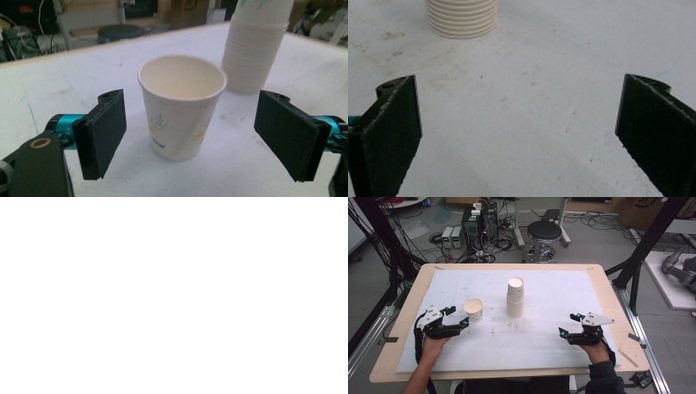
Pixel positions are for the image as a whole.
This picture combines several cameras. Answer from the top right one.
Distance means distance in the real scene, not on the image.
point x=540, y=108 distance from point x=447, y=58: 10 centimeters
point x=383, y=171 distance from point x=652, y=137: 8 centimeters
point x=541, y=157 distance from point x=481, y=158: 4 centimeters
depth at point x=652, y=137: 9 centimeters
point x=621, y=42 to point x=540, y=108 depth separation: 8 centimeters
